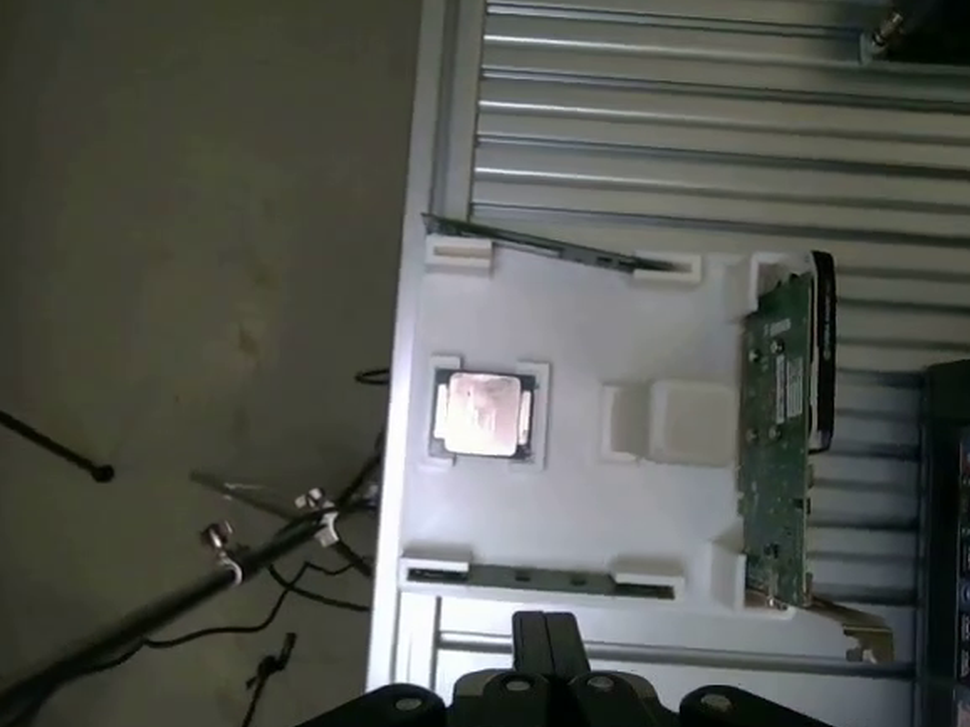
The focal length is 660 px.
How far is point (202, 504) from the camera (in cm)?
122.9
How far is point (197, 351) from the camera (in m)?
1.25
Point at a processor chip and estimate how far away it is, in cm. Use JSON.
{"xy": [484, 410], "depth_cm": 34.3}
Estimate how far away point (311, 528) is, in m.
0.78
